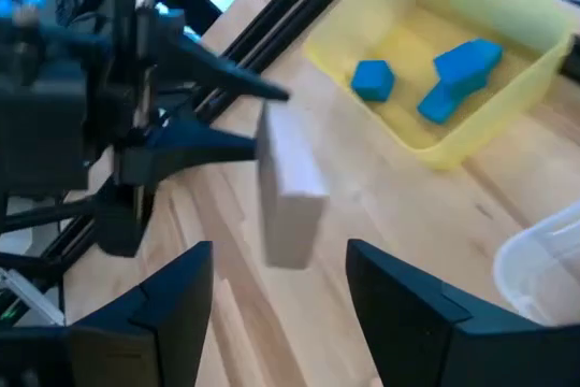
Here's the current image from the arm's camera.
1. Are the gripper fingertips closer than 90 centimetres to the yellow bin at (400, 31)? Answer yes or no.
yes
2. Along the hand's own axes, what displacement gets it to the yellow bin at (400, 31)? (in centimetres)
The TCP reaches the yellow bin at (400, 31) after a tool-frame translation of 15.3 centimetres to the right, 8.9 centimetres up and 31.8 centimetres forward.
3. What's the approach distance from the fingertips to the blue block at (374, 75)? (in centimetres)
To be level with the blue block at (374, 75), the gripper must still advance 26.1 centimetres.
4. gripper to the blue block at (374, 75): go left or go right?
In the photo, the blue block at (374, 75) is found to the right of the gripper.
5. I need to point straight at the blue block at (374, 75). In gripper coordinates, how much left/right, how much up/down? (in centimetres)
In the end effector's frame, pointing the fingers straight at the blue block at (374, 75) calls for a shift of 11.1 centimetres to the right and 4.5 centimetres up.
